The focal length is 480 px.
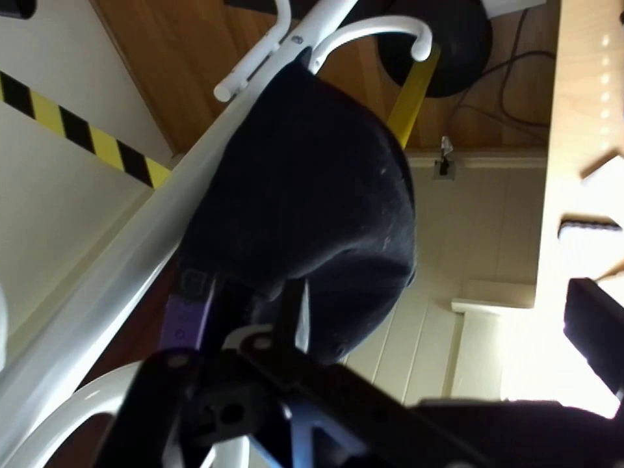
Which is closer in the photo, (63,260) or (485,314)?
(485,314)

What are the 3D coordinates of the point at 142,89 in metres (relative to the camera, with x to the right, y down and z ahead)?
(-0.737, -0.634, 2.159)

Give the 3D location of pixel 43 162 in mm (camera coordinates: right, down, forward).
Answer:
(-944, -253, 1766)

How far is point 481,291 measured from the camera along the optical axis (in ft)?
5.128

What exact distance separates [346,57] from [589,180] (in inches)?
42.96

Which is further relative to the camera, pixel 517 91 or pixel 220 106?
pixel 220 106

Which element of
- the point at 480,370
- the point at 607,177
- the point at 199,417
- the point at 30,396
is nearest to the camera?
the point at 199,417

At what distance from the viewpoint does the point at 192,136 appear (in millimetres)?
2262

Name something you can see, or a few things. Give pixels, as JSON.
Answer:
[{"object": "hat", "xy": [311, 175]}]

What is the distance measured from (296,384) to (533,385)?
119.7cm

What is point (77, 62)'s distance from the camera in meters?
1.883

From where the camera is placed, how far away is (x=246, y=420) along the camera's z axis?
0.116 m

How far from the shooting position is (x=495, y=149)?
1.724 metres

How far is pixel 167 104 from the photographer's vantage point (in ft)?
7.116

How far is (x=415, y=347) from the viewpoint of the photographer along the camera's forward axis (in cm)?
154.1

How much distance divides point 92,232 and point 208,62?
82.0 centimetres

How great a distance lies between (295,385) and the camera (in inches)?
3.69

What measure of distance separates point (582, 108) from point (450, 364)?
954 millimetres
